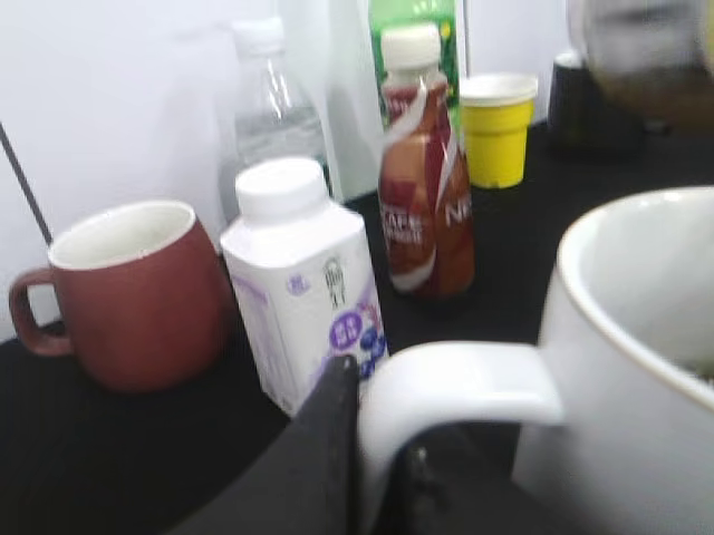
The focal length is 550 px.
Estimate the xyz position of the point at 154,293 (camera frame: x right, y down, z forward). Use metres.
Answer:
(-0.103, 0.023, 0.280)

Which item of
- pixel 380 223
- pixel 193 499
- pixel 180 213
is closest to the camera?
pixel 193 499

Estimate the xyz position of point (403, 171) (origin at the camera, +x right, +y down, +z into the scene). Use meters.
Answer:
(0.026, -0.045, 0.314)

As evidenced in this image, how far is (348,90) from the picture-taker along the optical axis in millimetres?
477

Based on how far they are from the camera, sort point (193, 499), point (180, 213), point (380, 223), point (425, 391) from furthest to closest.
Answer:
point (380, 223) > point (180, 213) > point (193, 499) > point (425, 391)

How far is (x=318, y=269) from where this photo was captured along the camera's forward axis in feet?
0.767

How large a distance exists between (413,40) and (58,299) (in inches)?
9.04

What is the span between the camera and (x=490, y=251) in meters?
0.391

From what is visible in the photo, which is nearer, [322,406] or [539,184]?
[322,406]

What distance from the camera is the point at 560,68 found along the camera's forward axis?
52.6 centimetres

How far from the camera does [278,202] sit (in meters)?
0.231

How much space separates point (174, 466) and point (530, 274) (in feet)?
0.775

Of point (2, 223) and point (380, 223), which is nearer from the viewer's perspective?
point (2, 223)

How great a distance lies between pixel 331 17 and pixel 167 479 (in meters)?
0.358

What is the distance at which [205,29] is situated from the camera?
0.389 m

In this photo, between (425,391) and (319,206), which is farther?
(319,206)

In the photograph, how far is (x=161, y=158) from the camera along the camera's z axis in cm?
39.9

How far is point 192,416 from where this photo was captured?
0.280 metres

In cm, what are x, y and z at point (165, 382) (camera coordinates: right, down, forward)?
(-10.3, 7.2, 29.7)

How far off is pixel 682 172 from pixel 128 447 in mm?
454

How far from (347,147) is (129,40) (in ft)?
0.647

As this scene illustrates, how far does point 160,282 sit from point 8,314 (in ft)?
0.536

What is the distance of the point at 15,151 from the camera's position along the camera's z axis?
0.345 metres
